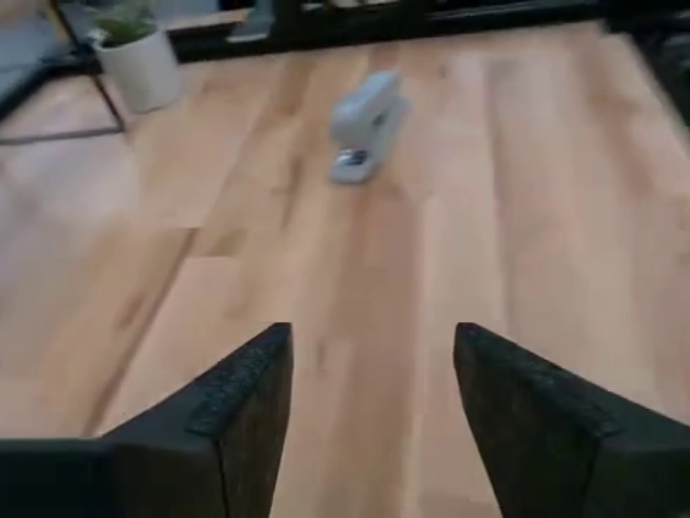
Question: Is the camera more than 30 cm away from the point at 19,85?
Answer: yep

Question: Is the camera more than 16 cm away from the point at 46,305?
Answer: yep

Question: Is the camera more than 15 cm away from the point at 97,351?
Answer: yep

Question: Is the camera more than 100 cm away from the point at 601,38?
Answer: nope

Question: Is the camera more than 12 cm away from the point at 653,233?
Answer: yep

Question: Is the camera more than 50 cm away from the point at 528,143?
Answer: nope

